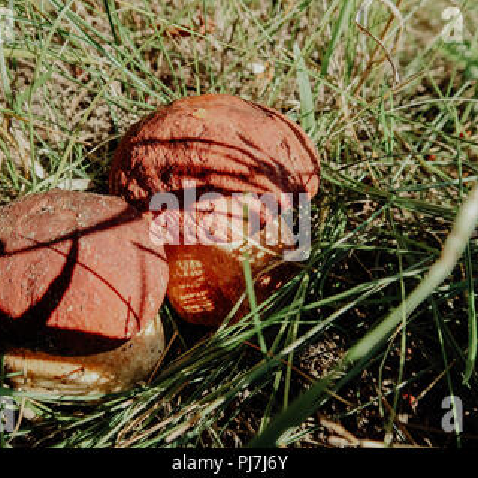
The real width of the mushroom at 217,172 is roughly 8.8 cm.
